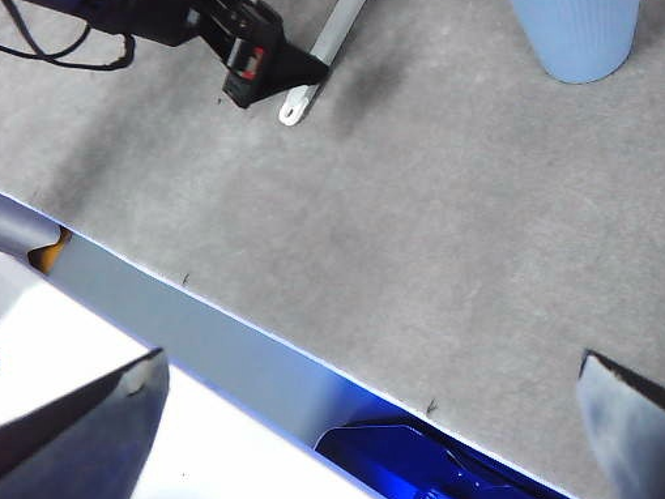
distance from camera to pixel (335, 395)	118.4 cm.
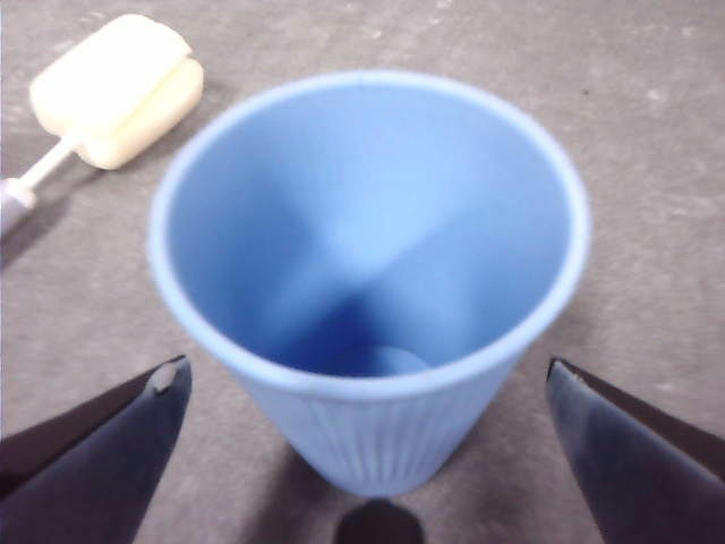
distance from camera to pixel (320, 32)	35.8 cm.
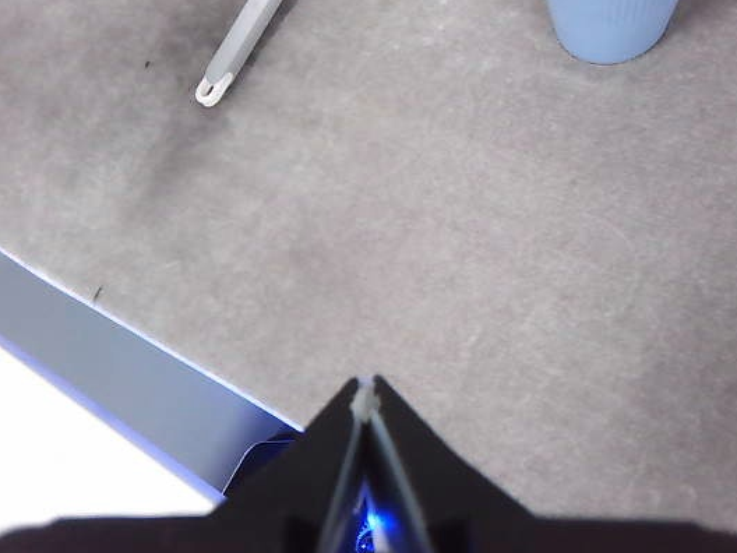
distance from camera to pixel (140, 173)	39.6 cm.
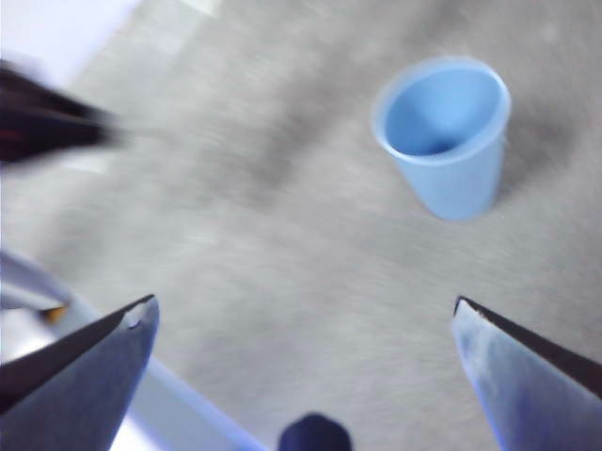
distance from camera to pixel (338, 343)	34.4 cm.
